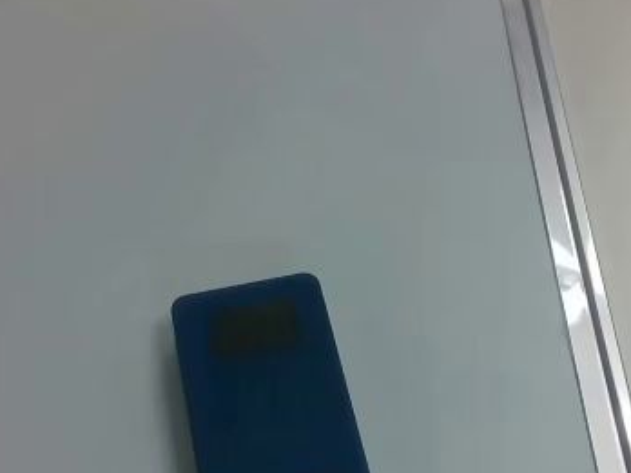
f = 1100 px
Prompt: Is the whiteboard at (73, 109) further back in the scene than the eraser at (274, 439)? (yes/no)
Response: Yes.

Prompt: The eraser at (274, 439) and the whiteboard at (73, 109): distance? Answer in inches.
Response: 7.6

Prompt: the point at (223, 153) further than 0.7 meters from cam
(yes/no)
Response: No.

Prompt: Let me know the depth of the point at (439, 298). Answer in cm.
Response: 42.6

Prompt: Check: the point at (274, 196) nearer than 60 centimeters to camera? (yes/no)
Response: Yes.

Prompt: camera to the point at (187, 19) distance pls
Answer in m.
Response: 0.512

